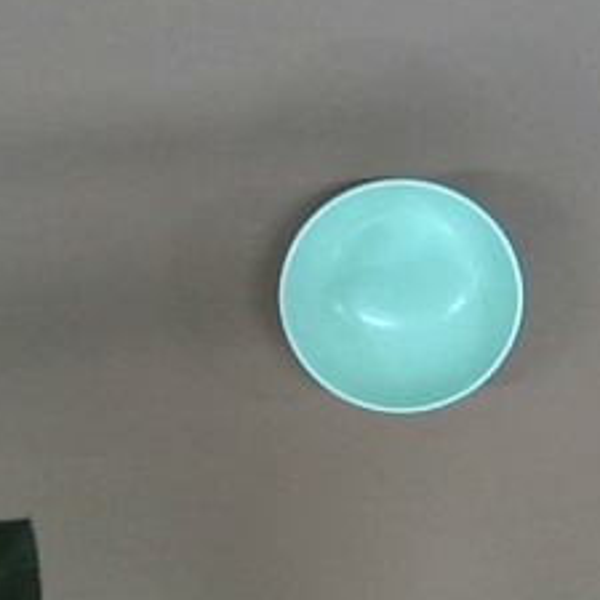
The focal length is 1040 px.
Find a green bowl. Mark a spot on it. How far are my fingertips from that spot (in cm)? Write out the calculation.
Where the fingertips would meet: pixel (344, 534), depth ≈ 16.4 cm
Green bowl: pixel (401, 281), depth ≈ 61.6 cm
Forward = object depth − fingertip depth = 61.6 − 16.4 = 45.2 cm
Right of the fingertips ≈ 0.4 cm
Down from the fingertips ≈ 1.3 cm
Total distance = √(forward² + right² + down²) = √(45.2² + 0.4² + 1.3²) = 45.2 cm
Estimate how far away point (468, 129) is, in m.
0.603
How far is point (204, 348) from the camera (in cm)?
63.0
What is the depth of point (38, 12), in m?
0.592
